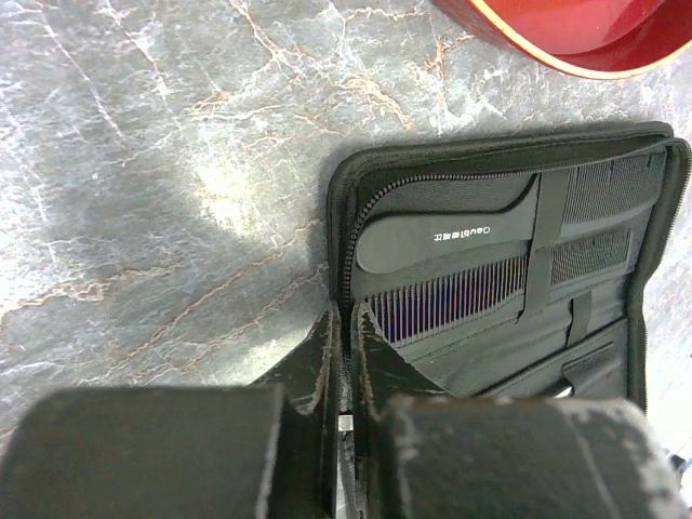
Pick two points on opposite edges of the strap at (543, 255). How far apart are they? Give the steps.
Real size ≈ 7.1 cm
Opposite edges: (535, 314), (555, 171)
Size in the image = sqrt((555 - 535)^2 + (314 - 171)^2) = 144 px
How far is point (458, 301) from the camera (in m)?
0.178
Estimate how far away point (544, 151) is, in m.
0.183
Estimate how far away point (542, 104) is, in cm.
18.4
